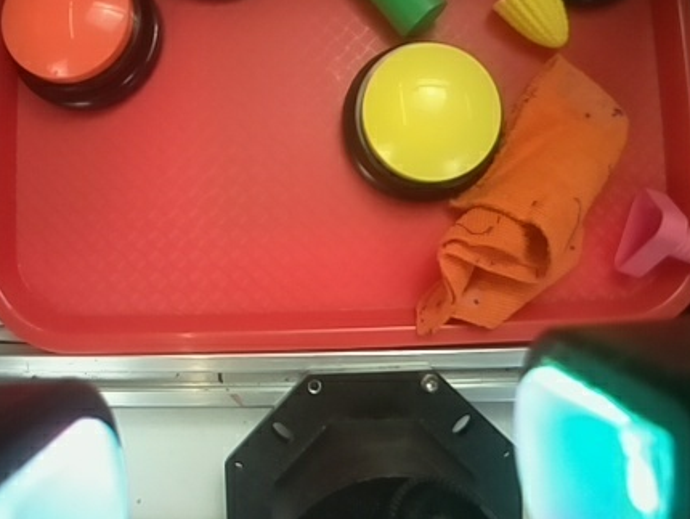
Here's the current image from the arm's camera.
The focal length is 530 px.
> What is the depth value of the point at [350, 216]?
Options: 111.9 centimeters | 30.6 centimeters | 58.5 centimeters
30.6 centimeters
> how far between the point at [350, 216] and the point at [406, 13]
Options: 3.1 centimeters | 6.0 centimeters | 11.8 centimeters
11.8 centimeters
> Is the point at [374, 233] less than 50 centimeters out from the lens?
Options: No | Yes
Yes
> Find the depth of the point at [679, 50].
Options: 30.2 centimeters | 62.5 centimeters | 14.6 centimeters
30.2 centimeters
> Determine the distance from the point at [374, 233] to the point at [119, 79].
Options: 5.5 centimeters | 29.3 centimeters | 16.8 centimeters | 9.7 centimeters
16.8 centimeters
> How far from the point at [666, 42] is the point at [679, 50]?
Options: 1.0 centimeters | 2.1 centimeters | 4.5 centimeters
1.0 centimeters
